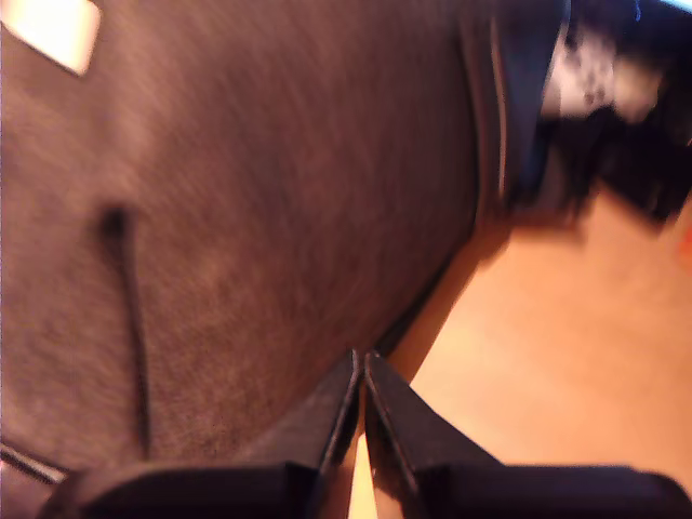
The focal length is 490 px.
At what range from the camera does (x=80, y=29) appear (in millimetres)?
192

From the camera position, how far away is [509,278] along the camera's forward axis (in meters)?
0.370

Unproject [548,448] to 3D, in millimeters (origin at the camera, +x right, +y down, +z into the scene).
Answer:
(120, 114, 301)

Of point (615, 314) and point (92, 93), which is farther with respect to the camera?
point (615, 314)

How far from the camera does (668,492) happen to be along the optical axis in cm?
5.4

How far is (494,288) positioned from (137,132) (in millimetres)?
264

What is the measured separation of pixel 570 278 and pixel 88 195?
0.328 m

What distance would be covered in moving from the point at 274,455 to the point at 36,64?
0.643 ft

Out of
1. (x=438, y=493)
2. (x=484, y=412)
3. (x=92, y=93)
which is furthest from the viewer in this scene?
(x=484, y=412)

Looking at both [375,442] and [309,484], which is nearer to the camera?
[309,484]

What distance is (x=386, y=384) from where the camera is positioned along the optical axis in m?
0.107

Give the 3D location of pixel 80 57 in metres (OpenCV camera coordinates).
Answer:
(-0.107, -0.081, 0.193)

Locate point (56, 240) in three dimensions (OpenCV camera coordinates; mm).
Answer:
(-121, -9, 201)

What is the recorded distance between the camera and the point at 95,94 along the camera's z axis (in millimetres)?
195

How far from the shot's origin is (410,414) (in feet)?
0.308

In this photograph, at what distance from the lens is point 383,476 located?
99 millimetres

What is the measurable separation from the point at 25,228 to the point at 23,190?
0.015 metres

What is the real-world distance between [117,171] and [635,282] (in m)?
0.365

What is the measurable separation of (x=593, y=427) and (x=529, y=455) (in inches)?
1.98

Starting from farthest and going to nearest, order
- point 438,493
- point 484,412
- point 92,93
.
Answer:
point 484,412
point 92,93
point 438,493

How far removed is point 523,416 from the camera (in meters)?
0.311

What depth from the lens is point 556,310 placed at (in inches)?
14.14

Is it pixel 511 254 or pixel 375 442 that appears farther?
pixel 511 254
